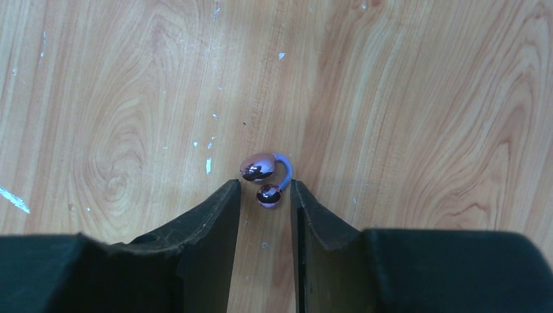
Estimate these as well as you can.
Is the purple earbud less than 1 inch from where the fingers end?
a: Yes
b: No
a
